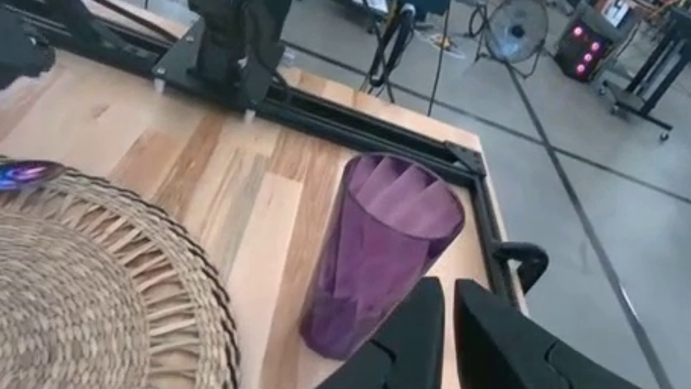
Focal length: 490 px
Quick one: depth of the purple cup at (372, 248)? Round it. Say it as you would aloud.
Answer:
Thirty-one centimetres
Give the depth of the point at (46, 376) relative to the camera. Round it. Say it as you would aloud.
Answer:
Thirty-two centimetres
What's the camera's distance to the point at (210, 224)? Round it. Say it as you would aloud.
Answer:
Forty-seven centimetres
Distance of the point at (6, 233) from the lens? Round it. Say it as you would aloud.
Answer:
Thirty-nine centimetres
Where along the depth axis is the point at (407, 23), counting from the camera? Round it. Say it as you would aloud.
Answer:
One hundred forty-two centimetres
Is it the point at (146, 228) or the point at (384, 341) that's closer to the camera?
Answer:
The point at (384, 341)
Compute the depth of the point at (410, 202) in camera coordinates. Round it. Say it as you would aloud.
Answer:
Thirty-six centimetres
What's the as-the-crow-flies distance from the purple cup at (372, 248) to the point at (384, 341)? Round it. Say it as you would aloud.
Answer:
Twenty-four centimetres
